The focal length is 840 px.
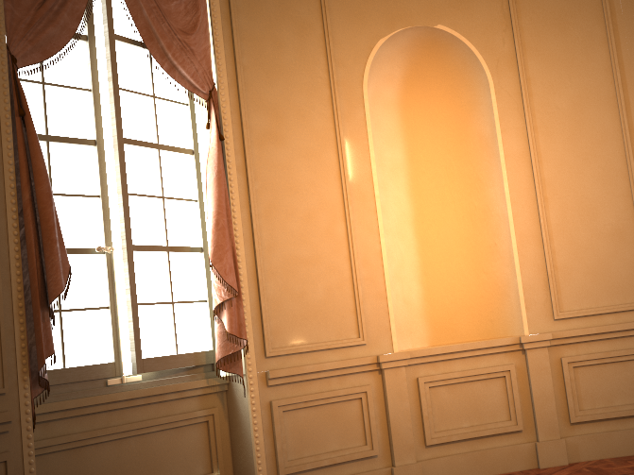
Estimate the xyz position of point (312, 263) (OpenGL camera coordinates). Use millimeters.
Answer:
(-27, -170, -5423)

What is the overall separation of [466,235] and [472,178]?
0.42 m

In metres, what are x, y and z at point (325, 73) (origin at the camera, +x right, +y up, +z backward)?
(0.06, 1.11, -5.67)

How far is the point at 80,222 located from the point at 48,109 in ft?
2.11

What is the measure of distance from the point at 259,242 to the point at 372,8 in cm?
189

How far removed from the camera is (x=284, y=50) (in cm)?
558

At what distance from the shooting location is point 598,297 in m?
5.63

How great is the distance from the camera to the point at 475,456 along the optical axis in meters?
5.49

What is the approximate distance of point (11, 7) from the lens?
446 centimetres

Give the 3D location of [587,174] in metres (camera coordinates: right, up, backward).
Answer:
(1.90, 0.45, -5.72)

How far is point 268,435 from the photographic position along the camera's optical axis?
511 cm

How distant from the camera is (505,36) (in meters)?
5.90

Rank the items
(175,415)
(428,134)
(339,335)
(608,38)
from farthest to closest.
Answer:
(428,134), (608,38), (339,335), (175,415)

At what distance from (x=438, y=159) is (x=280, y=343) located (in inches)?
76.6

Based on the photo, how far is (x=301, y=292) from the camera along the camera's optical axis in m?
5.36

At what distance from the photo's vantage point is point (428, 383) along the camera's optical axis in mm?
5527

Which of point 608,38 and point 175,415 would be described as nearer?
point 175,415

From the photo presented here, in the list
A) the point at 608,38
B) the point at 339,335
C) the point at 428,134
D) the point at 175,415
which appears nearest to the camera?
the point at 175,415

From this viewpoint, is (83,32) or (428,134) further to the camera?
(428,134)

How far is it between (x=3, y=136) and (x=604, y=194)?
3791mm

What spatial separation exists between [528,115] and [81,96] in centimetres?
295

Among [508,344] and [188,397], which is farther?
[508,344]

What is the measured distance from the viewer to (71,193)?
4811 mm
